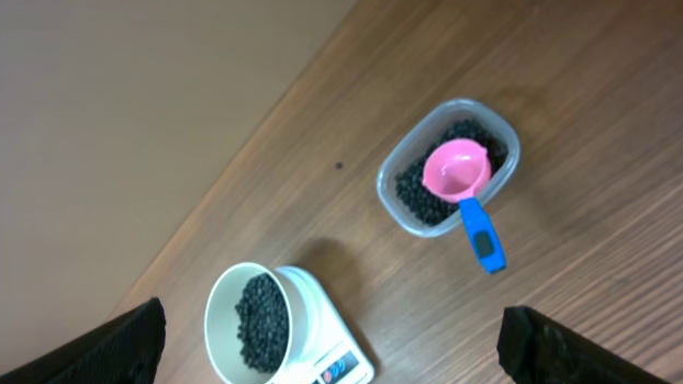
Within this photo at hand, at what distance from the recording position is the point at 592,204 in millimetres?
388

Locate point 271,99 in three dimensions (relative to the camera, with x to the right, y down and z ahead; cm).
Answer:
(-13.1, -17.4, 66.6)

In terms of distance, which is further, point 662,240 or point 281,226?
point 281,226

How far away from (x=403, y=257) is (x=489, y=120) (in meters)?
0.210

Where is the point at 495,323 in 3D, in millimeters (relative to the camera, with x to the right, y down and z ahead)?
(181, 154, 417)

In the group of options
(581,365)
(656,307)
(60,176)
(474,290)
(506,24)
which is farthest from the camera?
(60,176)

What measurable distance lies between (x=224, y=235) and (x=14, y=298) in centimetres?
41.6

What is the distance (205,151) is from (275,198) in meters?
0.166

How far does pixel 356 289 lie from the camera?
0.519 metres

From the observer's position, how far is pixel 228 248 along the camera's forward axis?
0.675m

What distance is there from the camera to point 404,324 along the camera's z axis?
473 mm

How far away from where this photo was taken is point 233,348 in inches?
20.93

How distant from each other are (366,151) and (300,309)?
0.821 feet

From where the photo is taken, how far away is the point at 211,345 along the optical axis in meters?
0.516

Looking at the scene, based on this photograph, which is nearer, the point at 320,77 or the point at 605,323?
the point at 605,323

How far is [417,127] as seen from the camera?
1.418ft

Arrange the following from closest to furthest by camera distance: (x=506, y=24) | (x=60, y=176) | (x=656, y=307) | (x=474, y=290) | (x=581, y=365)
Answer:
(x=581, y=365) < (x=656, y=307) < (x=474, y=290) < (x=506, y=24) < (x=60, y=176)

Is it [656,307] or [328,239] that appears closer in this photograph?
[656,307]

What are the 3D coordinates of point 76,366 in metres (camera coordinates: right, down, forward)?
(-0.047, 0.031, 0.062)

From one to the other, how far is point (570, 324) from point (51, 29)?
67.5 centimetres

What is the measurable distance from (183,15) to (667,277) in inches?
25.11

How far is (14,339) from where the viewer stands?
74.4cm

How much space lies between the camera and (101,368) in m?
0.069
